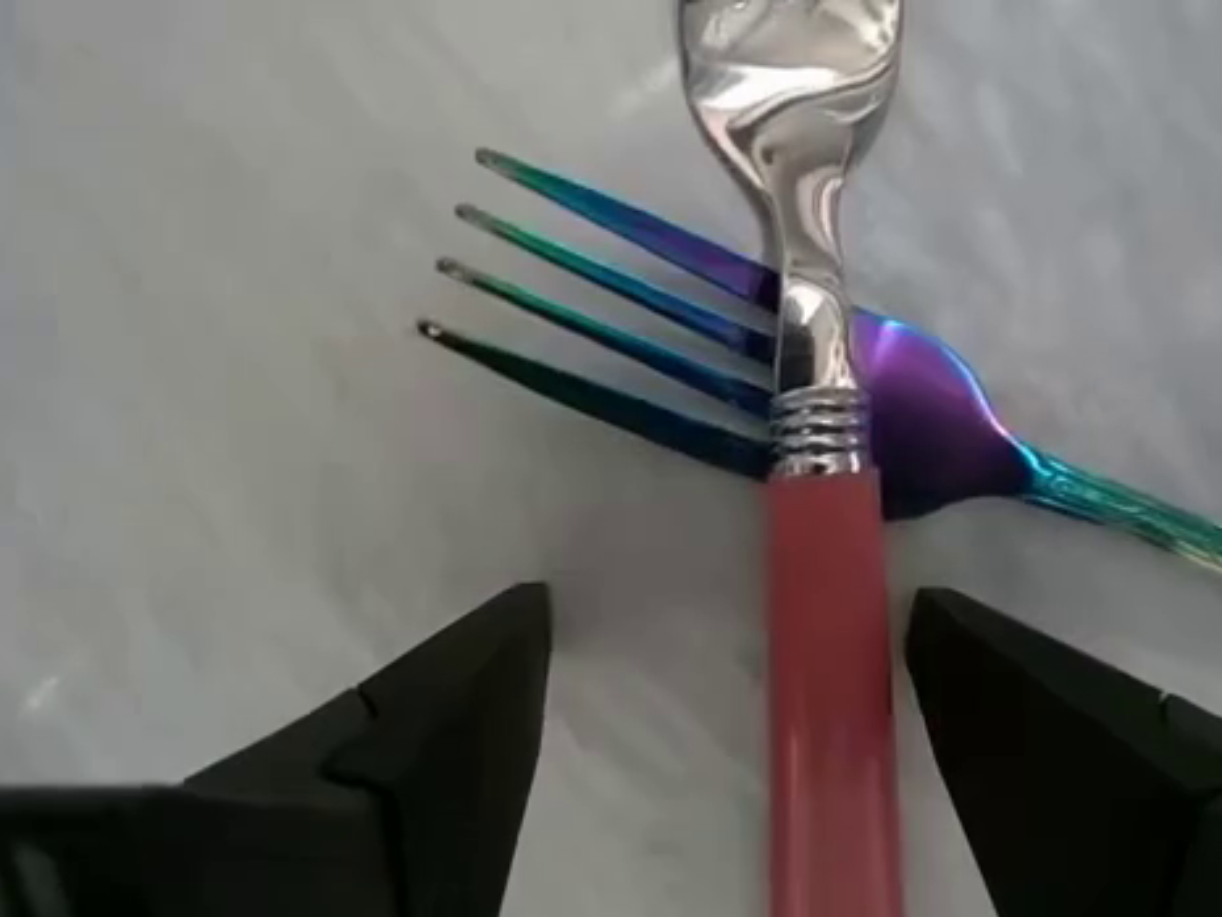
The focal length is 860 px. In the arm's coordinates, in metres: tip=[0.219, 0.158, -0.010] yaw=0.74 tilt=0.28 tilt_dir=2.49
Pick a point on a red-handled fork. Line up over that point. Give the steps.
Red-handled fork: pixel (823, 655)
Spot straight below the gripper: (739, 627)
Gap right in the picture ~ 0.009 m
Gap up in the picture ~ 0.000 m
Picture right, in the arm's axes = (cos(yaw), sin(yaw)) = (cos(0.74), sin(0.74)) = (0.738, 0.674)
Picture up, in the arm's axes = (-sin(yaw), cos(yaw)) = (-0.674, 0.738)
Move = gap right * picture right + gap up * picture up = 0.009 * (0.738, 0.674) + 0.000 * (-0.674, 0.738) = (0.007, 0.006) m
Target = tip + move = (0.219, 0.158) + (0.007, 0.006) = (0.226, 0.164) m
Length of the move = sqrt(0.007**2 + 0.006**2) = 0.009 m
Lined up before the move (within 0.02 m)? 0.009 < 0.02, so yes
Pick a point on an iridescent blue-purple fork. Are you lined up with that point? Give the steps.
Iridescent blue-purple fork: pixel (931, 421)
Spot straight below the gripper: (739, 627)
Gap right in the picture ~ 0.023 m
Gap up in the picture ~ 0.027 m
Picture right, in the arm's axes = (cos(yaw), sin(yaw)) = (cos(0.74), sin(0.74)) = (0.738, 0.674)
Picture up, in the arm's axes = (-sin(yaw), cos(yaw)) = (-0.674, 0.738)
Move = gap right * picture right + gap up * picture up = 0.023 * (0.738, 0.674) + 0.027 * (-0.674, 0.738) = (-0.001, 0.035) m
Target = tip + move = (0.219, 0.158) + (-0.001, 0.035) = (0.218, 0.193) m
Length of the move = sqrt((-0.001)**2 + 0.035**2) = 0.035 m
Lined up (within 0.02 m)? 0.035 >= 0.02, so no
